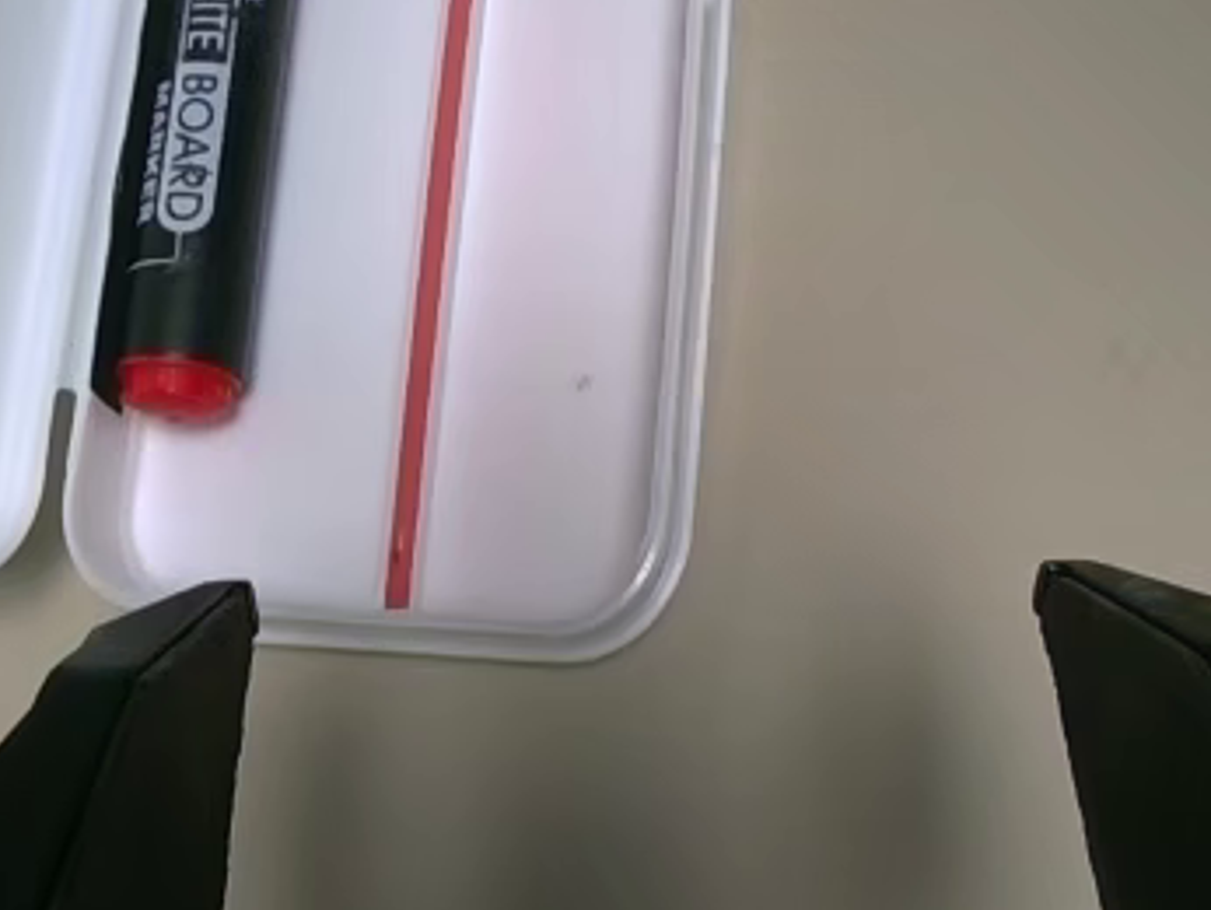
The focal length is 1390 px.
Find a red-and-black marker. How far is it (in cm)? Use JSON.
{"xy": [215, 47], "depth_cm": 19.9}
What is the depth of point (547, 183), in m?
0.201
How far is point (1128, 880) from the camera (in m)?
0.102
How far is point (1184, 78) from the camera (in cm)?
19.1
